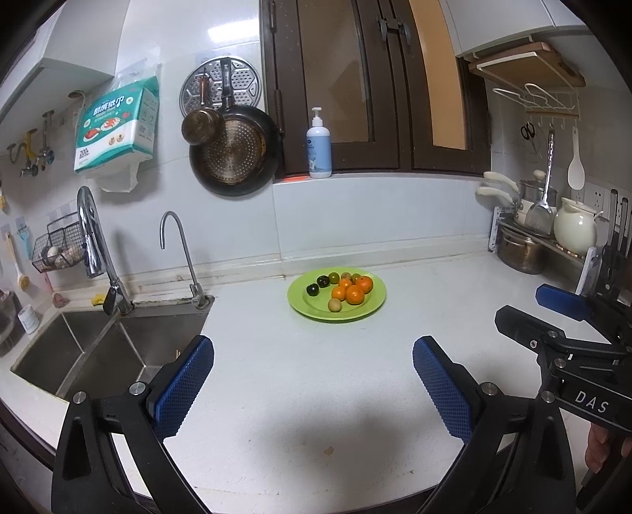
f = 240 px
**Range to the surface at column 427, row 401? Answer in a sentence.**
The surface at column 427, row 401 has a depth from the camera of 27.4 cm.

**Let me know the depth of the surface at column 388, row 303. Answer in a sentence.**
The scene depth at the surface at column 388, row 303 is 50.3 cm.

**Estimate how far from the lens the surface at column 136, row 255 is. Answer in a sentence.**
The depth of the surface at column 136, row 255 is 59.3 cm.

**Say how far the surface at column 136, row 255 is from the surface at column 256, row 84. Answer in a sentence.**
A string stretched from the surface at column 136, row 255 to the surface at column 256, row 84 would measure 58.5 cm.

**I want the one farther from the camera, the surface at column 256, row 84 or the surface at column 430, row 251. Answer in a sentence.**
Measured from the camera, the farther of the surface at column 256, row 84 and the surface at column 430, row 251 is the surface at column 430, row 251.

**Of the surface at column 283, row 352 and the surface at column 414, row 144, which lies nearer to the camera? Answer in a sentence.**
In the comparison between the surface at column 283, row 352 and the surface at column 414, row 144, the closer to the camera is the surface at column 283, row 352.

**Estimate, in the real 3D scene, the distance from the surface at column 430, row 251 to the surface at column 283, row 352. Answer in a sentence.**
The real-world distance between the surface at column 430, row 251 and the surface at column 283, row 352 is approximately 53.0 cm.

